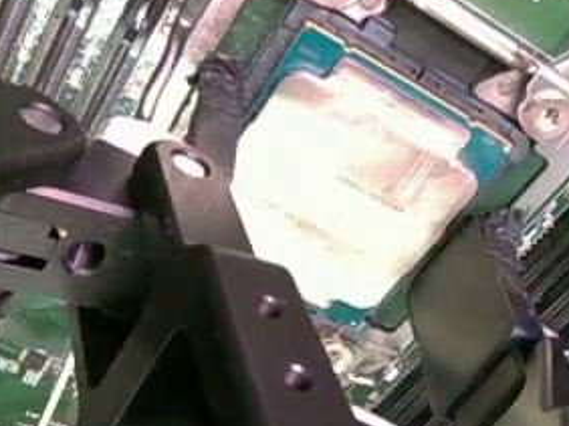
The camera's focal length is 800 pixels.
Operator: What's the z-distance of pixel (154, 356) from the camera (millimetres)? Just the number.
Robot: 90
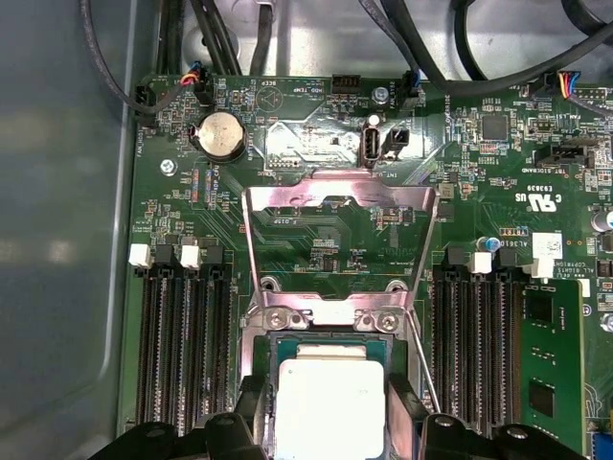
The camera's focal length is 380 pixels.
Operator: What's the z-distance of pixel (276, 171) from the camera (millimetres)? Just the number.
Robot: 170
